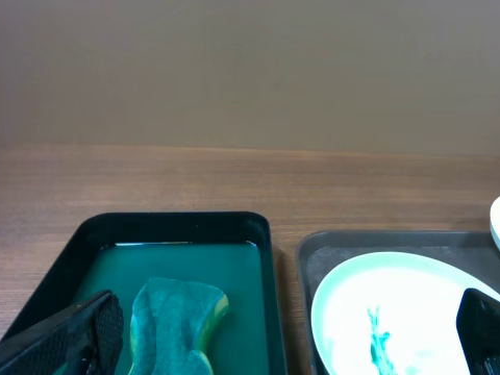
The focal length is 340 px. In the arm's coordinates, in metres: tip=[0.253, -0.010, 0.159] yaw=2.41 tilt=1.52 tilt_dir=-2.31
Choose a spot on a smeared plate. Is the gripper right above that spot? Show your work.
Smeared plate: at (390, 293)
Going straight down, the gripper lands: below the image
Gap right in the image ≈ 0.110 m
Gap up in the image ≈ 0.168 m
Image right, in the arm's axes = (cos(yaw), sin(yaw)) = (cos(2.41), sin(2.41)) = (-0.744, 0.668)
Image up, in the arm's axes = (-sin(yaw), cos(yaw)) = (-0.668, -0.744)
Move = gap right × image right + gap up × image up = 0.110 × (-0.744, 0.668) + 0.168 × (-0.668, -0.744) = (-0.194, -0.052) m
New position = tip + move = (0.253, -0.010) + (-0.194, -0.052) = (0.059, -0.062) m
Distance to move = √((-0.194)² + (-0.052)²) = 0.201 m
Lined up (within 0.02 m)? 0.201 ≥ 0.02, so no
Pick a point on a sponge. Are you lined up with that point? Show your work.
Sponge: at (179, 307)
Going straight down, the gripper lands: below the image
Gap right in the image ≈ -0.075 m
Gap up in the image ≈ 0.117 m
Image right, in the arm's axes = (cos(yaw), sin(yaw)) = (cos(2.41), sin(2.41)) = (-0.744, 0.668)
Image up, in the arm's axes = (-sin(yaw), cos(yaw)) = (-0.668, -0.744)
Move = gap right × image right + gap up × image up = -0.075 × (-0.744, 0.668) + 0.117 × (-0.668, -0.744) = (-0.022, -0.137) m
New position = tip + move = (0.253, -0.010) + (-0.022, -0.137) = (0.231, -0.147) m
Distance to move = √((-0.022)² + (-0.137)²) = 0.139 m
Lined up (within 0.02 m)? 0.139 ≥ 0.02, so no
